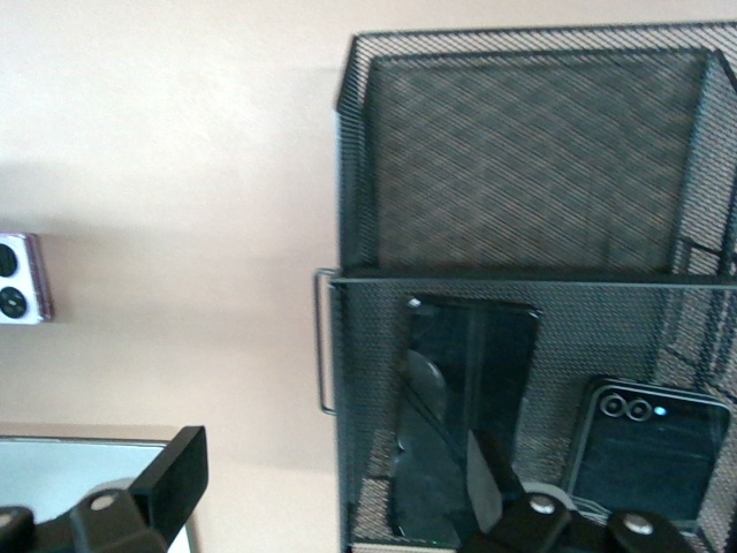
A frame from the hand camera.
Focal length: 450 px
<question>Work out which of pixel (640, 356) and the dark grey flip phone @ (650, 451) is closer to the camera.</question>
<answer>dark grey flip phone @ (650, 451)</answer>
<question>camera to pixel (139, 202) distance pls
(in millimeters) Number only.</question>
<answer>391</answer>
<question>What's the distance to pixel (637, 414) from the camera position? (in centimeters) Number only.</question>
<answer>23.9</answer>
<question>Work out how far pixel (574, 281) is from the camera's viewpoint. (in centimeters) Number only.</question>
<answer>22.3</answer>
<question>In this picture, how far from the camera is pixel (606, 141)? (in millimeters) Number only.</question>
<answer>334</answer>
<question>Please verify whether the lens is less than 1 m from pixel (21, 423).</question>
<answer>Yes.</answer>
